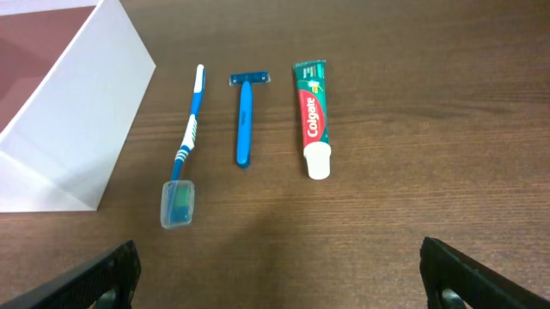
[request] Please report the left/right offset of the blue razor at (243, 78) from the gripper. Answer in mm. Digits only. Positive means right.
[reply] -33
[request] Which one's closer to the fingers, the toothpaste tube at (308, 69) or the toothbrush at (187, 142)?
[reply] toothbrush
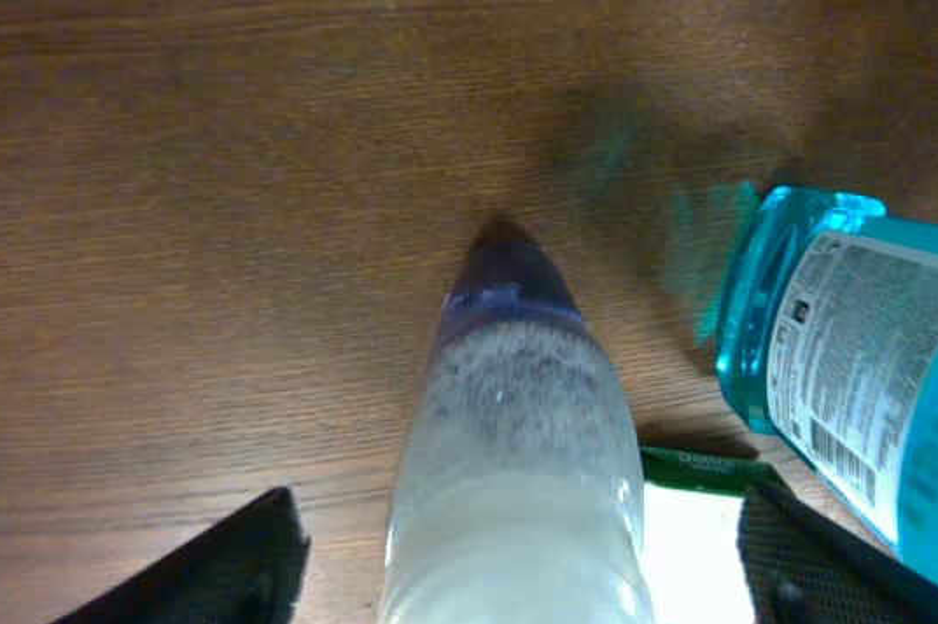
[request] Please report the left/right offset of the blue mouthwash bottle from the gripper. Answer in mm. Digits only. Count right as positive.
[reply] 79
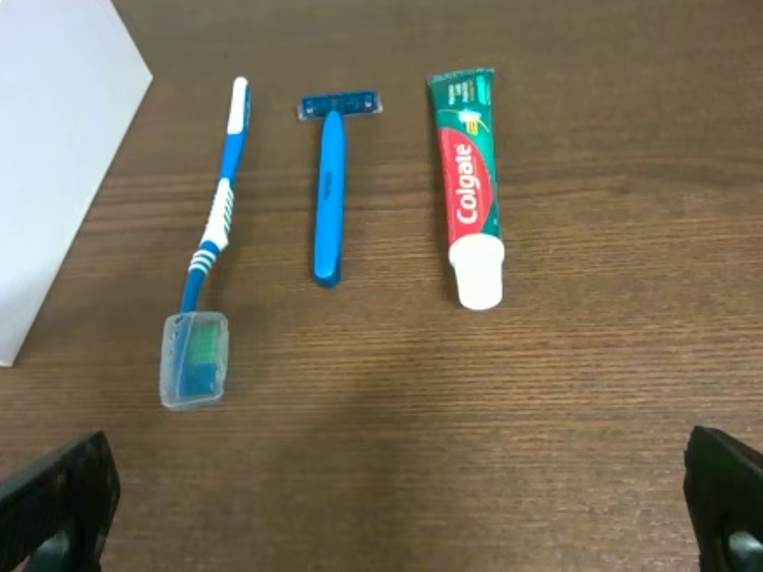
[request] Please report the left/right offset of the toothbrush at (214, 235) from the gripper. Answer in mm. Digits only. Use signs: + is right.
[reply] -77
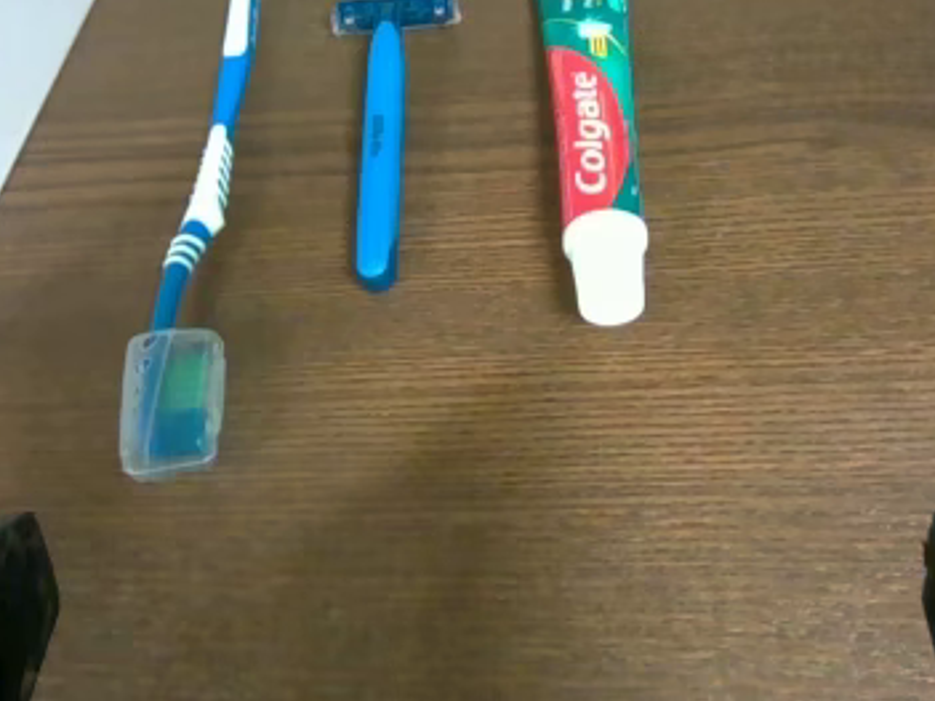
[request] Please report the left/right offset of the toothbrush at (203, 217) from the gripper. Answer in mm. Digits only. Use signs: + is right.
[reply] -77
